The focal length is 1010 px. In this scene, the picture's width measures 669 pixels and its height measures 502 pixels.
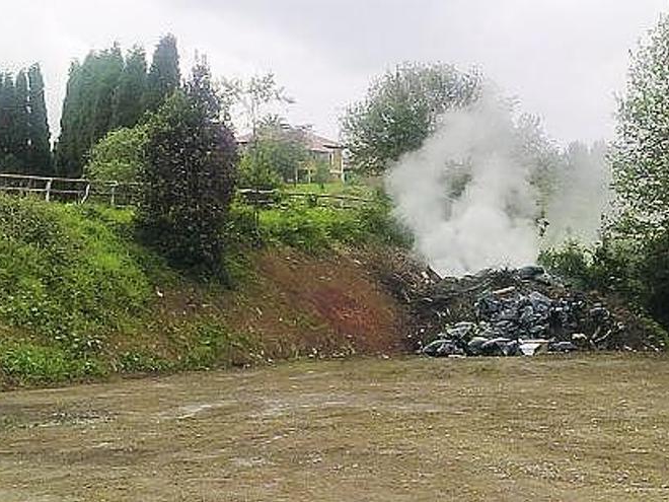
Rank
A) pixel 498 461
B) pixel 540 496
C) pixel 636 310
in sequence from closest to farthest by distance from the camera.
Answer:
pixel 540 496 → pixel 498 461 → pixel 636 310

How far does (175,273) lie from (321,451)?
52.2 feet

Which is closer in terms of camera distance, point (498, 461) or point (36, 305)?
point (498, 461)

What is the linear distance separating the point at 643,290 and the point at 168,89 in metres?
20.7

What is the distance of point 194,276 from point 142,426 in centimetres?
1353

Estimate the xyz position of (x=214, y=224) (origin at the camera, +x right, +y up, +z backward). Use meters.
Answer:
(-3.14, 0.69, -26.52)

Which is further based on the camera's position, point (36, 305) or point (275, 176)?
point (275, 176)

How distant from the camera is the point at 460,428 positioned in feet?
41.0

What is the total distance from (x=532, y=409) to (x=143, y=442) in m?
5.78

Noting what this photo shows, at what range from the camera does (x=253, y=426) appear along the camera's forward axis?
42.6 ft

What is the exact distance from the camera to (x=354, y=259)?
3412cm

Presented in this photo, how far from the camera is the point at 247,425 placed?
13.1 metres

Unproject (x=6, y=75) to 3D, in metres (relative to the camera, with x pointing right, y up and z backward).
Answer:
(-13.83, 7.39, -42.87)

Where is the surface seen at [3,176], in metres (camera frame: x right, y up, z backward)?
(-9.15, 2.05, -28.10)

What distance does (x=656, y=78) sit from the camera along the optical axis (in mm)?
26845

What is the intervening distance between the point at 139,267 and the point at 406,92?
22804 millimetres

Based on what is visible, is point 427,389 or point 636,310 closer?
point 427,389

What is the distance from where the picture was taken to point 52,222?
24733mm

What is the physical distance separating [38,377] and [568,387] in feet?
32.4

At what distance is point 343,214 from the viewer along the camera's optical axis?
3762 centimetres

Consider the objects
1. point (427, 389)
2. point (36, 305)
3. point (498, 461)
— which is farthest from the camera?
point (36, 305)

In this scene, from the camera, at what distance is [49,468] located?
10.1 metres

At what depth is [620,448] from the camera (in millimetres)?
10896
